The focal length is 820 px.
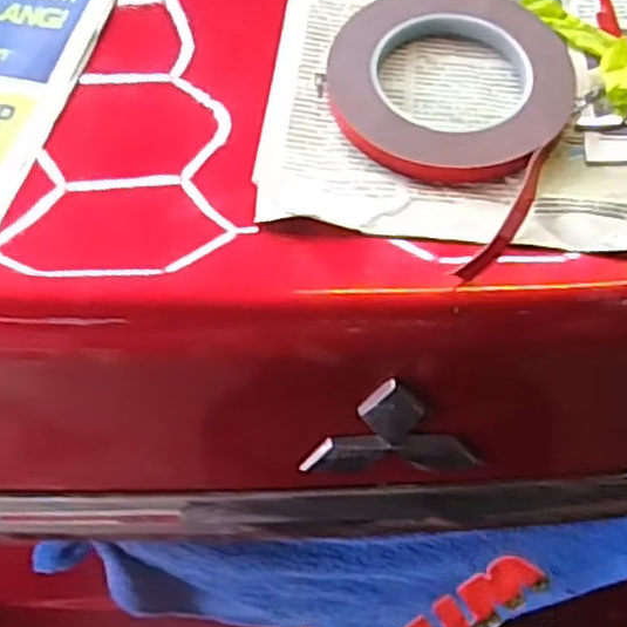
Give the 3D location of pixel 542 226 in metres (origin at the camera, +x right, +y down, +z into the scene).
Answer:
(0.105, -0.040, 0.365)

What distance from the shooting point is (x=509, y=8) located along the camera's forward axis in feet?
1.384

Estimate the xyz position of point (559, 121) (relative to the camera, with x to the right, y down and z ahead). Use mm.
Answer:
(121, -94, 386)

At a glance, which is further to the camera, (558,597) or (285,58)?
(558,597)

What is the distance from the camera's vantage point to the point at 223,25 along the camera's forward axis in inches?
17.18

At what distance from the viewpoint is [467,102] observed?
0.408 m

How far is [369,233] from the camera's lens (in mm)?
368

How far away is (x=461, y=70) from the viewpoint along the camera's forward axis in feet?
1.375

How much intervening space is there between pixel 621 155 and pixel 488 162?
7.0cm

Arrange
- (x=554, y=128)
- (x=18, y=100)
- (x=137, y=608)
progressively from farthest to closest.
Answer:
(x=137, y=608) → (x=18, y=100) → (x=554, y=128)

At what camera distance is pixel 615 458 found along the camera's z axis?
509mm

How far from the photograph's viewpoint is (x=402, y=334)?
1.191ft

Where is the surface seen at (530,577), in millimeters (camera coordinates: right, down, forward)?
(72, 88, 273)

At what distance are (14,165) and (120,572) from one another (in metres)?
0.328

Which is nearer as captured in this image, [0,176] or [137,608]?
[0,176]

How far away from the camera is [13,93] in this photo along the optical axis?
42.2 centimetres

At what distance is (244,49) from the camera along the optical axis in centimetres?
42.8

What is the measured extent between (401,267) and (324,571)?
32.7 centimetres

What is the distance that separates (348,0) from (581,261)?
0.661 feet

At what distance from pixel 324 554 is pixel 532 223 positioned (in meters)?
0.328

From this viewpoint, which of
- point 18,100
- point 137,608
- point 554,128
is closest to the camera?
point 554,128

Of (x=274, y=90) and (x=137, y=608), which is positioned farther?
(x=137, y=608)

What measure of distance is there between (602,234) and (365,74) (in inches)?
5.61
